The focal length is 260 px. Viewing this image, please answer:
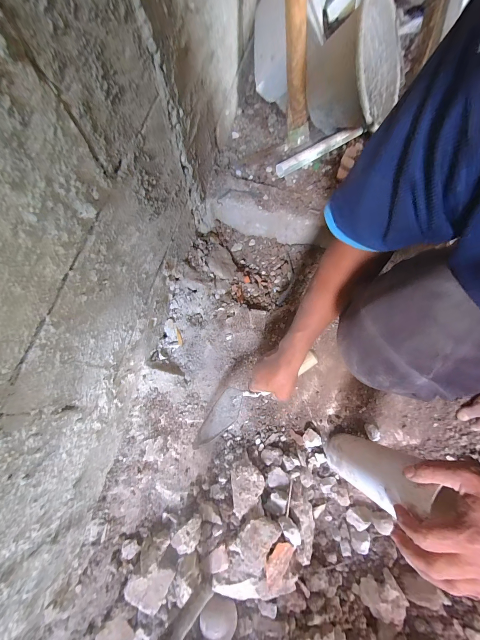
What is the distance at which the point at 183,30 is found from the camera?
37.2 cm

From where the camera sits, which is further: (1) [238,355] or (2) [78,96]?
(1) [238,355]

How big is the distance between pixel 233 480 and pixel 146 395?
253mm

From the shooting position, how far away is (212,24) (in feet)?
1.529

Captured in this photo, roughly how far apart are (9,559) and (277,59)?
1018 millimetres

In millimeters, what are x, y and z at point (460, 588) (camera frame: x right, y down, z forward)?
(210, 256, 246)

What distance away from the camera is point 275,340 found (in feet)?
2.017

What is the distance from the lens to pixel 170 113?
15.67 inches

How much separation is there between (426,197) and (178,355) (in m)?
0.530

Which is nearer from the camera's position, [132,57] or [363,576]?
[132,57]

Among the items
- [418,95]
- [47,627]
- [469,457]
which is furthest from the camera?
[469,457]

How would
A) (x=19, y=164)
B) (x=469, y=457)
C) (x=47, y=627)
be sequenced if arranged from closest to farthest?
(x=19, y=164) → (x=47, y=627) → (x=469, y=457)

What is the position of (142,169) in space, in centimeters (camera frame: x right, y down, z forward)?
(-14.1, -21.6, 37.2)

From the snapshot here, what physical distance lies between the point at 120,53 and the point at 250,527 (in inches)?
27.56

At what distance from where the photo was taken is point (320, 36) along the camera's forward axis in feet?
2.591

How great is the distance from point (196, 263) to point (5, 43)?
0.475m

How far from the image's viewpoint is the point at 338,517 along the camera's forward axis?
53.3 cm

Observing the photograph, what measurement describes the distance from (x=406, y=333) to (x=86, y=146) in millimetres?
378

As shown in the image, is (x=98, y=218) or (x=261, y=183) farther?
(x=261, y=183)

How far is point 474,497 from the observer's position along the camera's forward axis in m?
0.249

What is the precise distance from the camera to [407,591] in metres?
0.468

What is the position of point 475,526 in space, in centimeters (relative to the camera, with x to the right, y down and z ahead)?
(21.8, 19.1, 23.9)

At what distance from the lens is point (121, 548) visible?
19.96 inches
